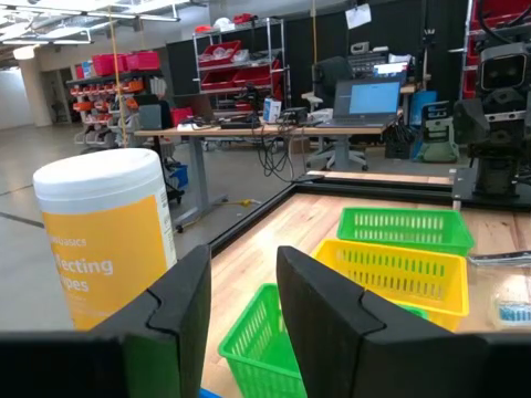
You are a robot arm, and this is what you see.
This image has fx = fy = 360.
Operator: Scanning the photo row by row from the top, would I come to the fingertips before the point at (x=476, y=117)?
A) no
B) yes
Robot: A
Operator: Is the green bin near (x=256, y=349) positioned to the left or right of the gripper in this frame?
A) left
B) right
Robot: B
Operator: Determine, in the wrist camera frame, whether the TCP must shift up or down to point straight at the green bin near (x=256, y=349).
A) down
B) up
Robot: A
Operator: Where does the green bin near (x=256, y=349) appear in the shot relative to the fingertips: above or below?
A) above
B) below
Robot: B
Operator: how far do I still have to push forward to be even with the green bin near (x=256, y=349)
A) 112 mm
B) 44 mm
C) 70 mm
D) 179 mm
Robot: D
